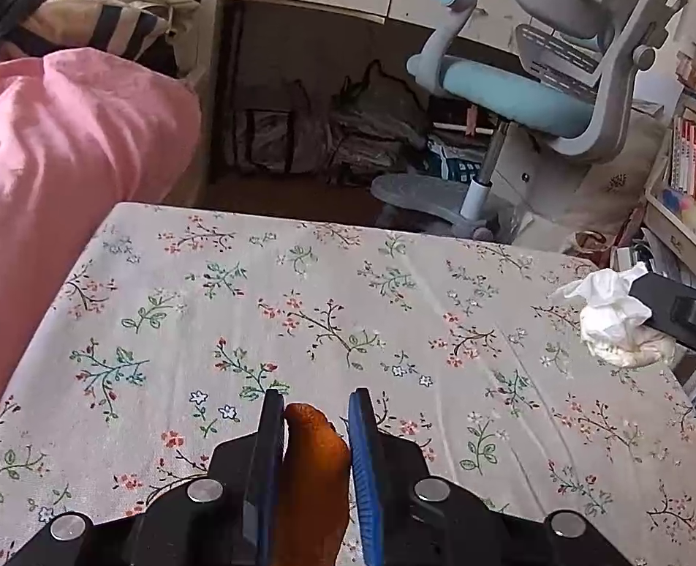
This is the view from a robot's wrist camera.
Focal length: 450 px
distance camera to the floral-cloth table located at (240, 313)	28 cm
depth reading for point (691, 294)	12 cm
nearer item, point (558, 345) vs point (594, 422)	Point (594, 422)
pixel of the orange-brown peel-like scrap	(309, 495)
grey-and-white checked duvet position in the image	Grey-and-white checked duvet not found
